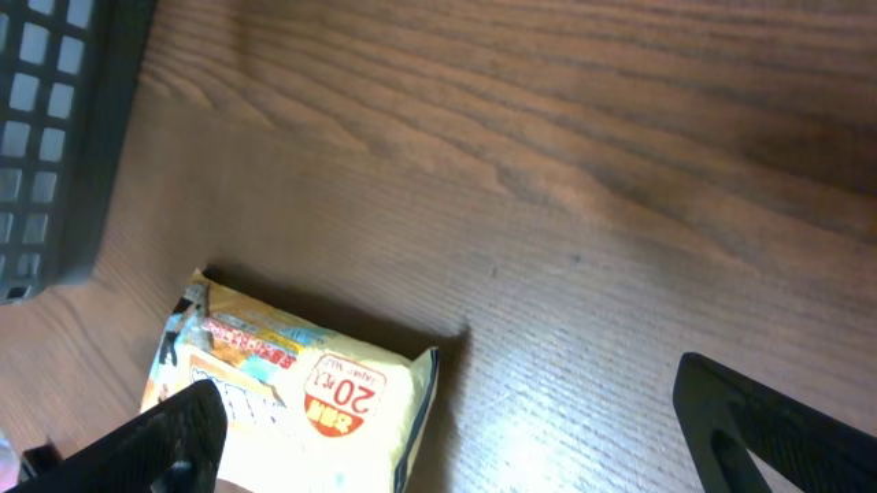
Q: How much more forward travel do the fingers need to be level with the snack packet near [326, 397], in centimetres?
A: 8.4
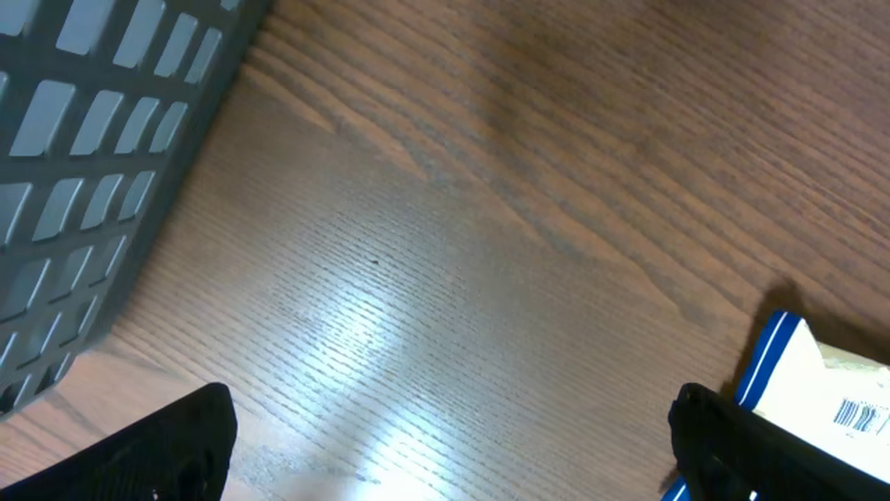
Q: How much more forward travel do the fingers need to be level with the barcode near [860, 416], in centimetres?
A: 12.0
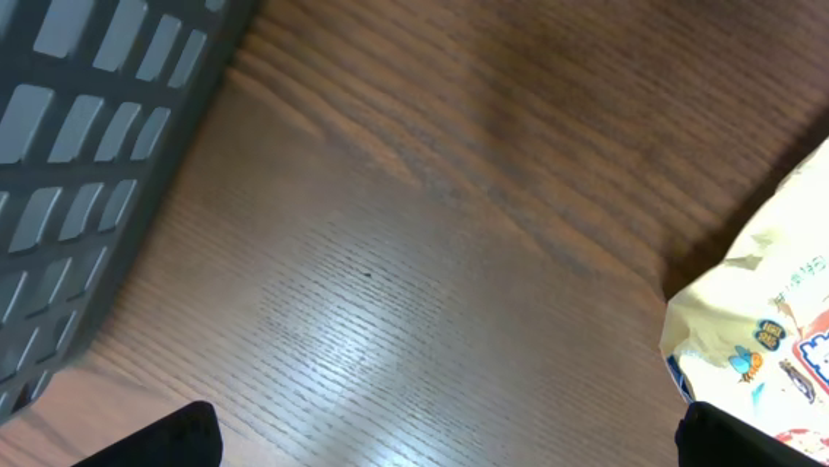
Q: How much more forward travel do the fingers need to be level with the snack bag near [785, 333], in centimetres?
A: 11.1
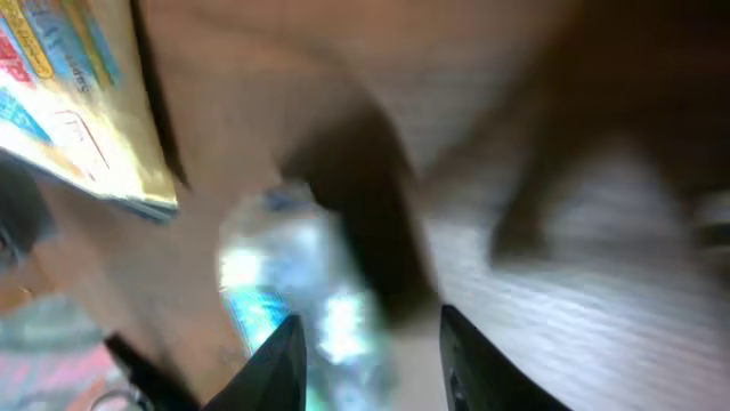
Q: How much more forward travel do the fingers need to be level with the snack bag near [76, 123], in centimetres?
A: 7.3
